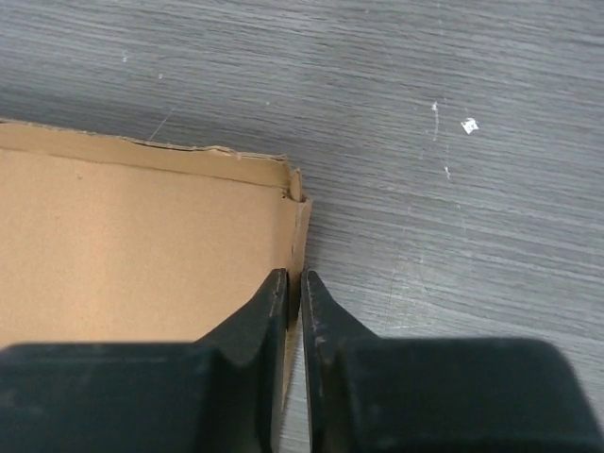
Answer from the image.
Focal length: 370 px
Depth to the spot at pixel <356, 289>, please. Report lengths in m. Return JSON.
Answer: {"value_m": 0.199}
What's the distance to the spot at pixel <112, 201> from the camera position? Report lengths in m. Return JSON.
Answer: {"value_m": 0.201}
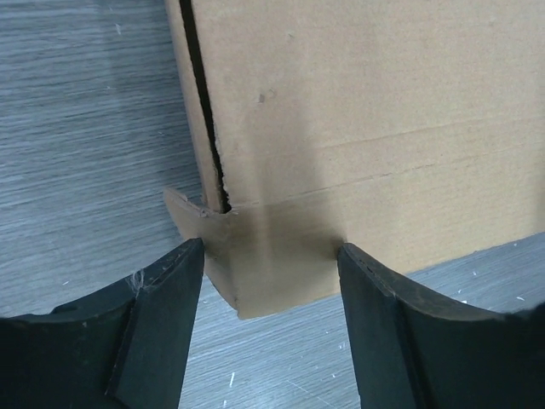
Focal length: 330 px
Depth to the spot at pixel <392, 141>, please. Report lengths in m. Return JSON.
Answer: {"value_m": 0.143}
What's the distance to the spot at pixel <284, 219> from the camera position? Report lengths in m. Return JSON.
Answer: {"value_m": 0.135}
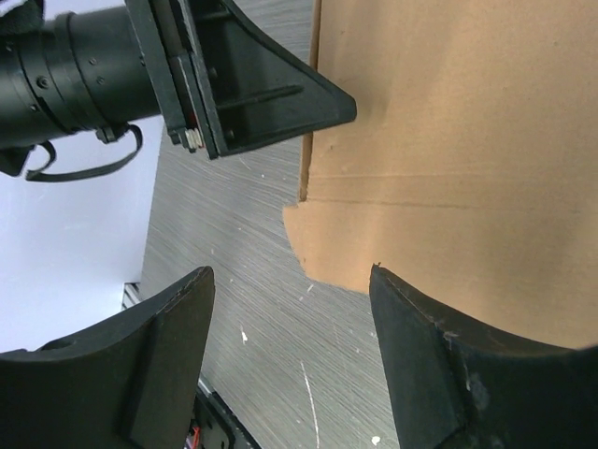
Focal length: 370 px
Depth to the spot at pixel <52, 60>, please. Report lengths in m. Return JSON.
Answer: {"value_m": 0.172}
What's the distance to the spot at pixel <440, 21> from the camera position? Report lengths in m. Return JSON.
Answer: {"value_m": 0.198}
